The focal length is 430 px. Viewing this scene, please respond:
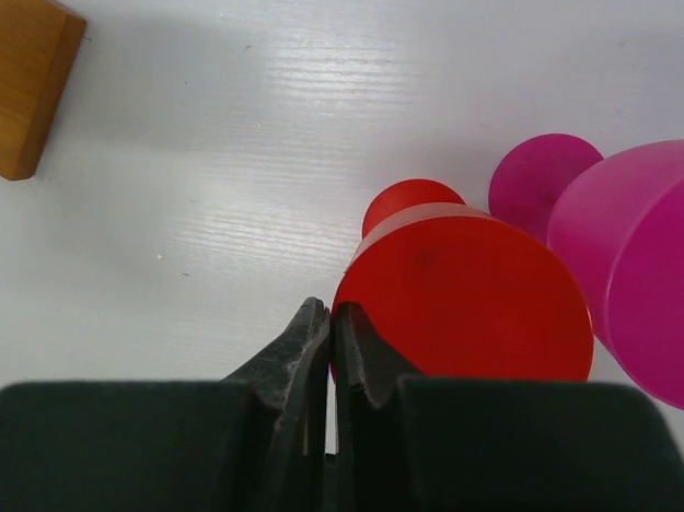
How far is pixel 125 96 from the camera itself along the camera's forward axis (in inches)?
11.29

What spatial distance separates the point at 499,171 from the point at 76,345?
0.35m

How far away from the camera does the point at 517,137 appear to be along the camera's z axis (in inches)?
10.62

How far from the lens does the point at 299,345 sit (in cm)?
9.6

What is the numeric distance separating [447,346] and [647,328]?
0.191ft

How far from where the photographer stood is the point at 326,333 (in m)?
0.11

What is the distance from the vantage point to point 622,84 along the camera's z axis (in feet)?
0.84

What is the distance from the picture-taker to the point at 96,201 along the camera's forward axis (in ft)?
1.02

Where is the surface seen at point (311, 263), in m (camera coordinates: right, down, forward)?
(-0.022, 0.005, 0.309)

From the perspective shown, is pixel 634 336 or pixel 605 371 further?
pixel 605 371

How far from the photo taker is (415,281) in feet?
0.44

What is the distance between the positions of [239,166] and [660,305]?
0.25 m

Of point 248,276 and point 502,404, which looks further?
point 248,276

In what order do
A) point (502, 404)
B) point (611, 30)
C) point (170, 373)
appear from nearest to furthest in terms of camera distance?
point (502, 404) < point (611, 30) < point (170, 373)

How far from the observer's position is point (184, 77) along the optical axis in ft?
0.92

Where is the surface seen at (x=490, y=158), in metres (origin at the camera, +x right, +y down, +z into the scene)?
(0.096, -0.063, 0.275)

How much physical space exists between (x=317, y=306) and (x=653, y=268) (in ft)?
0.32
